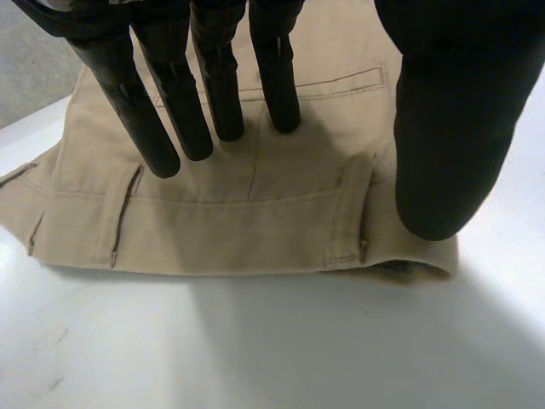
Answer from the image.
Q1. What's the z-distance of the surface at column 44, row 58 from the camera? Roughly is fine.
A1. 56cm

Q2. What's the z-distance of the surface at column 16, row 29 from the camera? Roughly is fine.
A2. 53cm

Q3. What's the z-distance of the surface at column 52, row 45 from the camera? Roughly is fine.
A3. 55cm

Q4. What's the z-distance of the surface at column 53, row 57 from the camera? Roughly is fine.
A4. 56cm

